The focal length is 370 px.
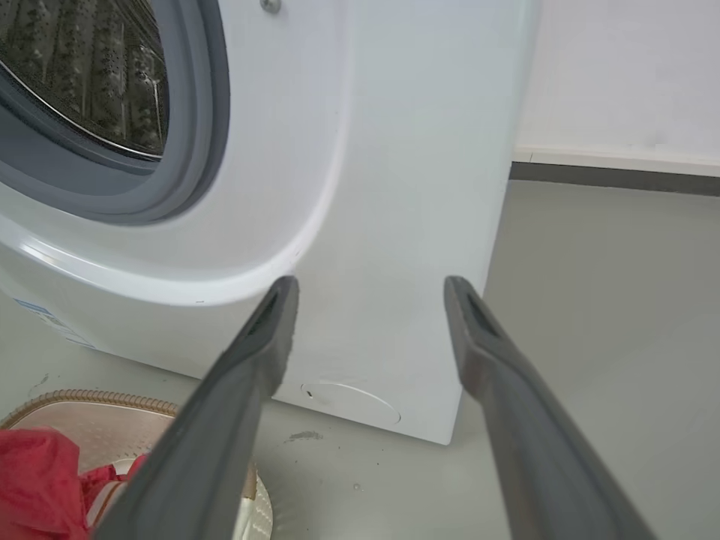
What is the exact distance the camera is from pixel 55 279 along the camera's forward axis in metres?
0.388

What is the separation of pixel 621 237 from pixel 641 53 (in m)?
0.300

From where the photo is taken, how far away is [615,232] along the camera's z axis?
64.9 centimetres

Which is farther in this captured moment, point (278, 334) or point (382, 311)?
point (382, 311)

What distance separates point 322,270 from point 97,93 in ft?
1.634

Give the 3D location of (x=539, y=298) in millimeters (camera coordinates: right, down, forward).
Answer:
(284, 44, 580)

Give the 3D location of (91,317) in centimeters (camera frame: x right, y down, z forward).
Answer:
(-32.7, 5.8, 44.8)

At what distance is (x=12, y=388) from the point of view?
0.578m

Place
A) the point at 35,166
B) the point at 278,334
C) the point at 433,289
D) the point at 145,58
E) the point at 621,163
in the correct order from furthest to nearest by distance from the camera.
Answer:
1. the point at 621,163
2. the point at 145,58
3. the point at 35,166
4. the point at 433,289
5. the point at 278,334

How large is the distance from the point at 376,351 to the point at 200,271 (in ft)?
0.546

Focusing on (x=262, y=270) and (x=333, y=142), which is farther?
(x=262, y=270)

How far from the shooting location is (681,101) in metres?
0.589

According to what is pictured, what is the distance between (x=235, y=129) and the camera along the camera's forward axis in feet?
0.667

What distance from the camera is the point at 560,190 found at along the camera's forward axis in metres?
0.749

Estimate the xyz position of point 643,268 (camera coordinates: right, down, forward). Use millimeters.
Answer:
(465, -2, 588)

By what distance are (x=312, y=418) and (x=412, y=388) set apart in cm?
21.2

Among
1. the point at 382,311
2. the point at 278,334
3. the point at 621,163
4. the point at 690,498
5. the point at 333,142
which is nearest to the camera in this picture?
the point at 278,334

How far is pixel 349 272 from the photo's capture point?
233 mm

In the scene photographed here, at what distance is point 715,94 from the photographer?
564 millimetres

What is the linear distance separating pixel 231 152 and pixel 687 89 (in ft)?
2.454

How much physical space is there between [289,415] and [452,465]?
8.53 inches

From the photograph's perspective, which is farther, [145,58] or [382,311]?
[145,58]

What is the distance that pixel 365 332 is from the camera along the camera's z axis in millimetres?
283
